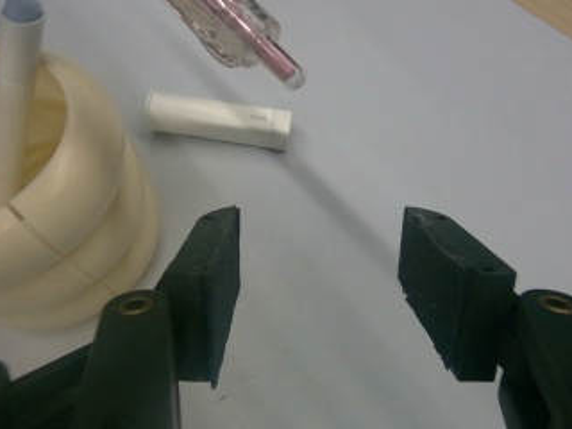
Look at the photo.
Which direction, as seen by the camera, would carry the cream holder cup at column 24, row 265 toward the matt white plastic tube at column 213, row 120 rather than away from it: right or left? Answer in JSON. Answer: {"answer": "right"}
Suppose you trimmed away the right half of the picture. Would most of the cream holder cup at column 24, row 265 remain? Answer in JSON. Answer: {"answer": "yes"}
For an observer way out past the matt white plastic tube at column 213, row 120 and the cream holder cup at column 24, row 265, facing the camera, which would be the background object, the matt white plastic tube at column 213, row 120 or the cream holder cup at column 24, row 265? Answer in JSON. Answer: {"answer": "the cream holder cup"}
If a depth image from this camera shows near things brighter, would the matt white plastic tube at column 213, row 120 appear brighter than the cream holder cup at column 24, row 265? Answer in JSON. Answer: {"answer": "no"}
